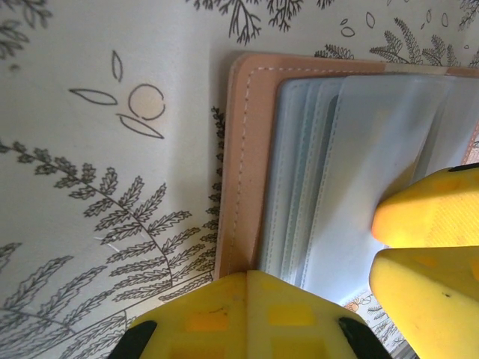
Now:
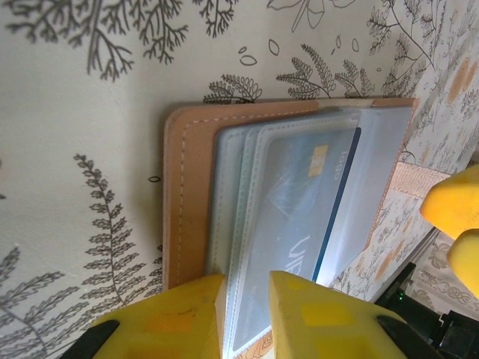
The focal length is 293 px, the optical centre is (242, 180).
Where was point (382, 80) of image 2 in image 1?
[469, 58]
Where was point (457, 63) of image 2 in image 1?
out of view
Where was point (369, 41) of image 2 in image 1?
[459, 16]
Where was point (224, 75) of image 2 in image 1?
[327, 45]
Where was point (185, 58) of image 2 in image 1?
[298, 27]
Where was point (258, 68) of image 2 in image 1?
[355, 40]
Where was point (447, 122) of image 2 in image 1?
out of view
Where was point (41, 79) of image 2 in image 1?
[198, 40]
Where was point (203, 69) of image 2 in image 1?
[311, 38]
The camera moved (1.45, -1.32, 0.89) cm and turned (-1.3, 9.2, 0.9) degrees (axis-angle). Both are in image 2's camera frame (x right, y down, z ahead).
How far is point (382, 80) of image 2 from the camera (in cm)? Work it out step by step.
Match in image 1: (469, 58)
Lens distortion: small
Without the rotation = (469, 58) rotated by (1.3, -9.2, -0.9) degrees = (401, 60)
Parallax in y = 60 - 80 = -20 px
Pixels from centre = 60 - 180 = -120 px
Depth = (focal length * move down - pixels from centre * move ahead) / parallax = (293 * (-1.32) - (-120) * 0.89) / (-20) = (-386.76 - (-106.8)) / (-20) = -279.96 / (-20) = 14.0 cm
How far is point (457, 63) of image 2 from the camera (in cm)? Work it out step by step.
Match in image 1: out of view, so can't triangulate
Depth ~ 22.4 cm
